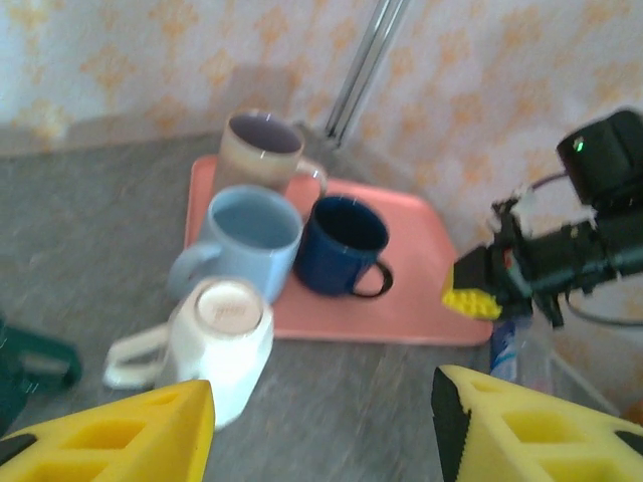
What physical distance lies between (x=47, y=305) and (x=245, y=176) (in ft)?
0.709

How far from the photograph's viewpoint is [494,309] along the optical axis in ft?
1.226

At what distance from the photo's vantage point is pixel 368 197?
0.621m

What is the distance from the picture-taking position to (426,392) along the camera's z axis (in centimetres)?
41.3

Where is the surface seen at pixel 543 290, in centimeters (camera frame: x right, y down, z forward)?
(19.8, 4.3, 34.3)

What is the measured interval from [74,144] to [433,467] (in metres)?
0.532

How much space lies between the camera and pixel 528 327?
0.472m

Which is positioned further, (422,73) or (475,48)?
(422,73)

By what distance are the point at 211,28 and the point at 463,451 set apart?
54.3cm

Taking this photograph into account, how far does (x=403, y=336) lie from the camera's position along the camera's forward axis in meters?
0.444

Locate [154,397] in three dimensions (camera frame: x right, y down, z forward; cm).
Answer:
(-3.3, 3.2, 8.1)

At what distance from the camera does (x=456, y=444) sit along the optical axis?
3.06 inches

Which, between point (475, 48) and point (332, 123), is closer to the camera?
point (475, 48)

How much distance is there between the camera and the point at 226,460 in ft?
0.999

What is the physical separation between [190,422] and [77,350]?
0.301 metres

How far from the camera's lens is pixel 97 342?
13.04 inches

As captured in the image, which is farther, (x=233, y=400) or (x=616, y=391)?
(x=616, y=391)
